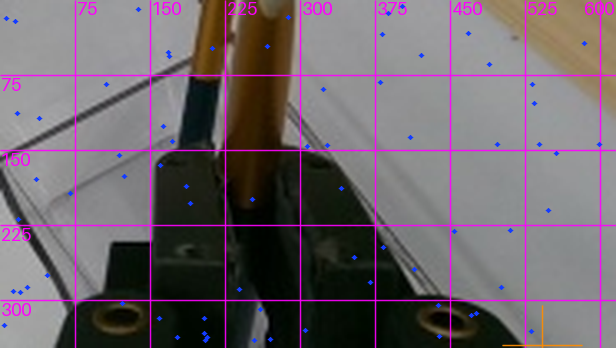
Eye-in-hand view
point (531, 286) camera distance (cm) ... 24.8
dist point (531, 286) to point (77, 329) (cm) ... 20.3
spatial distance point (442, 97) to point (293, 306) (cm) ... 20.9
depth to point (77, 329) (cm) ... 6.7
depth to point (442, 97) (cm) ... 28.2
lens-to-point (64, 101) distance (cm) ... 19.5
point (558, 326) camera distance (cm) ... 24.2
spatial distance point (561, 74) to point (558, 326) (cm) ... 9.8
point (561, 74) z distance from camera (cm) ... 28.9
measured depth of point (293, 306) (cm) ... 8.5
